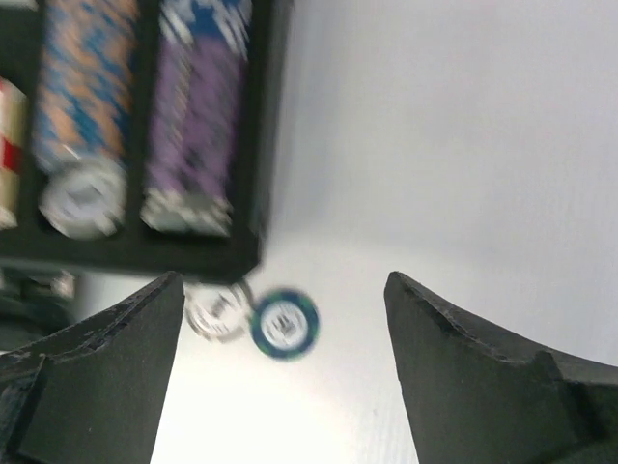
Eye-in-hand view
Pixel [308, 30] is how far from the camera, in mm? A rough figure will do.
247
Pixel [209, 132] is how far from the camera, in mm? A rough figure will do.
179
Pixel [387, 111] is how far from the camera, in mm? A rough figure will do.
248
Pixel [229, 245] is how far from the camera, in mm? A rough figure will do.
194
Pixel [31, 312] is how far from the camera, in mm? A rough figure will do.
221
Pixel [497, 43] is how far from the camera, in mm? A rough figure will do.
250
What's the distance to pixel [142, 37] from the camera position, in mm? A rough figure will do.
189
